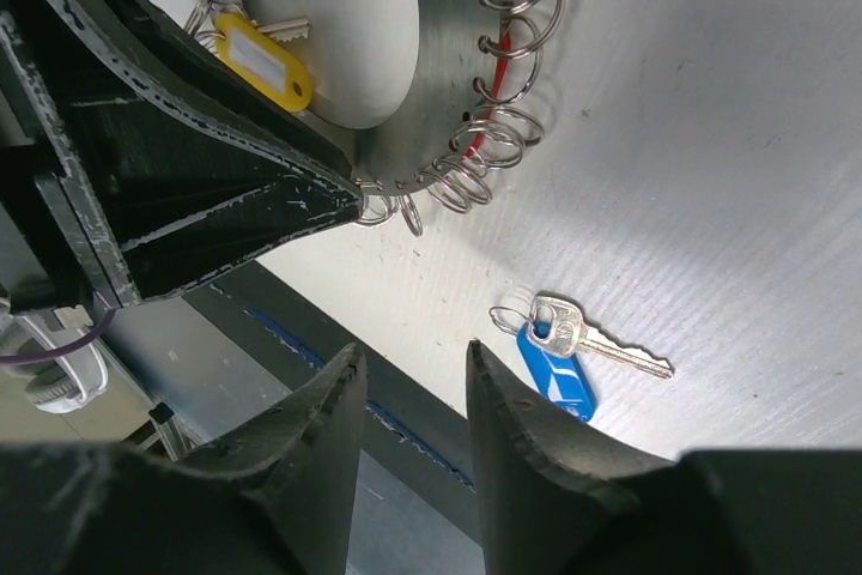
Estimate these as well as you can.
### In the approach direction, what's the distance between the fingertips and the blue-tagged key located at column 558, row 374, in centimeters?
about 2.4 cm

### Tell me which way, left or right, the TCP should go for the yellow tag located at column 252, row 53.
left

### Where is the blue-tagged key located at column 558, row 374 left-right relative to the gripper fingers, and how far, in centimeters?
right: 5.6 cm

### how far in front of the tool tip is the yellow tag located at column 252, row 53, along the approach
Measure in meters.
about 0.117 m

